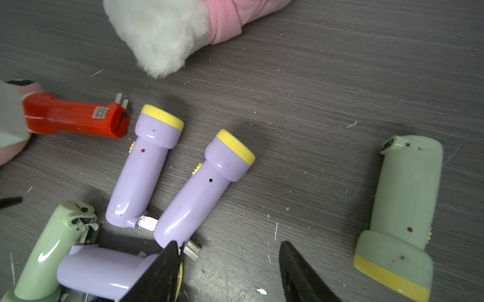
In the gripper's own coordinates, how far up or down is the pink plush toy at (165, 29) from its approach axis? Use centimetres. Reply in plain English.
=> The up/down offset of the pink plush toy at (165, 29) from the tool axis, in gripper coordinates, is 11.1 cm up.
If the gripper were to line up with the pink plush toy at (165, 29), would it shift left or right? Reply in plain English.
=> From the hand's current position, the pink plush toy at (165, 29) is to the left.
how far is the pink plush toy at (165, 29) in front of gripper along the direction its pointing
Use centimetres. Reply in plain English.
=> Along where the gripper points, the separation between its tips and the pink plush toy at (165, 29) is 10.9 cm.
